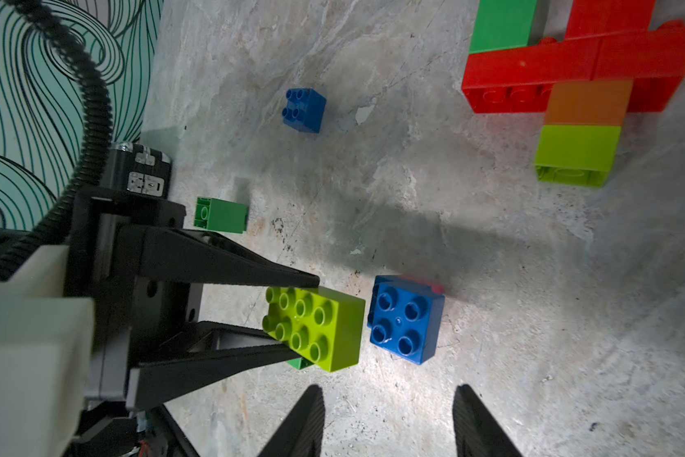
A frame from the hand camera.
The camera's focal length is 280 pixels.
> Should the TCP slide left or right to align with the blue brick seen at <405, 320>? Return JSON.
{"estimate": "right"}
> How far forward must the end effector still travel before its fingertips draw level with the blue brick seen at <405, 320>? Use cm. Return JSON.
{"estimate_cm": 5.5}
